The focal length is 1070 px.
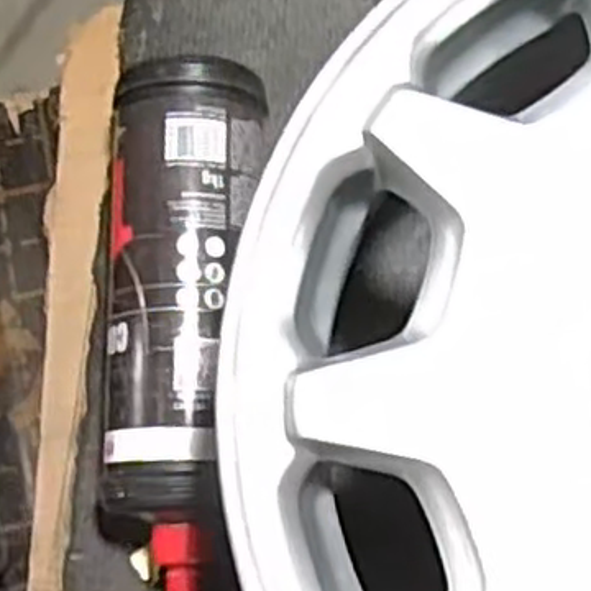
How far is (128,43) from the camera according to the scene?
63.8 cm

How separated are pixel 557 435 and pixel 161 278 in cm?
22.0

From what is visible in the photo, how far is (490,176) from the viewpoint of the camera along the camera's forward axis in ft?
1.291

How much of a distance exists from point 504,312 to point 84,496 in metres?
0.283

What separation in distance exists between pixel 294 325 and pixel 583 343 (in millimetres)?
105

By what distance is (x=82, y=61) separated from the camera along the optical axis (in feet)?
2.089

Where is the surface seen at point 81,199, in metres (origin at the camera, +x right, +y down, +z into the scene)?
(-0.125, -0.056, 0.616)

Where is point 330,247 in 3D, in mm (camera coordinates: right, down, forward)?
(14, -20, 426)

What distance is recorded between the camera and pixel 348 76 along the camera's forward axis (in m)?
0.410

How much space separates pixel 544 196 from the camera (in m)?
0.389

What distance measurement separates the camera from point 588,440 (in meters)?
0.377

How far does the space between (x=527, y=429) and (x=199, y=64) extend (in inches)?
10.85

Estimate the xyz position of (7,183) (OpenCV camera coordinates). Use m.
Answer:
(-0.172, -0.067, 0.631)

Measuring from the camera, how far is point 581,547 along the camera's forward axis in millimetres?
371

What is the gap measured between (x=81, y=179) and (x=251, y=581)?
0.319 meters

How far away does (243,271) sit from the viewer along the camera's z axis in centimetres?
39.2

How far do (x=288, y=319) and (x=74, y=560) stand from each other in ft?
0.791

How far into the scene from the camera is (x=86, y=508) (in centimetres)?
56.9
